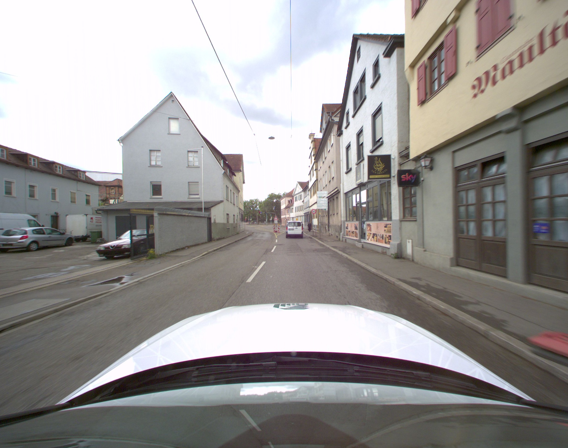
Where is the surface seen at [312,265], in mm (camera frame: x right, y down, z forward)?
(927, 1581, 8026)

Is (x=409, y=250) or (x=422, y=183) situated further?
(x=409, y=250)

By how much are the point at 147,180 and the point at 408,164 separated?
23.1 m

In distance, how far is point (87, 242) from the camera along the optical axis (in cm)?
1884

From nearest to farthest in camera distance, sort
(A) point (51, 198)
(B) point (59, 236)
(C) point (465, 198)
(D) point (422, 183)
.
(C) point (465, 198)
(D) point (422, 183)
(B) point (59, 236)
(A) point (51, 198)

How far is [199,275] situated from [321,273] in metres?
3.85

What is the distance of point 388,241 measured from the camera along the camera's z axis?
9.33 meters

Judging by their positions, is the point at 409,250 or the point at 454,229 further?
the point at 409,250

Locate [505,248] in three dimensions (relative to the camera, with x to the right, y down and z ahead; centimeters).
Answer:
(443, 51, 433)

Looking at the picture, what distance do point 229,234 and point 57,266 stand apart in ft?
57.4

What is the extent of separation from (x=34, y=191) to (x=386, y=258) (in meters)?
31.2

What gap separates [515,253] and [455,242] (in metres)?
1.55

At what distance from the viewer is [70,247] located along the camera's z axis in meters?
15.3

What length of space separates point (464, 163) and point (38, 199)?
107ft

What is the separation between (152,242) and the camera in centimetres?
1061

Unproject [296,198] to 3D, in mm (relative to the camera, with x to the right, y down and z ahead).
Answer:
(2661, -7222, 64048)

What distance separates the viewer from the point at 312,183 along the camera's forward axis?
3751 cm

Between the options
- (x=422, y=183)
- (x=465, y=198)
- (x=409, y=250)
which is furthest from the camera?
(x=409, y=250)

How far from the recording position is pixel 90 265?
8749 mm

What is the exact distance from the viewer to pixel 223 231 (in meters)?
22.2

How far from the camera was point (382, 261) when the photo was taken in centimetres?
783

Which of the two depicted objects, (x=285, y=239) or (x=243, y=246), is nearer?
(x=243, y=246)

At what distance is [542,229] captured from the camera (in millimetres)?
3778
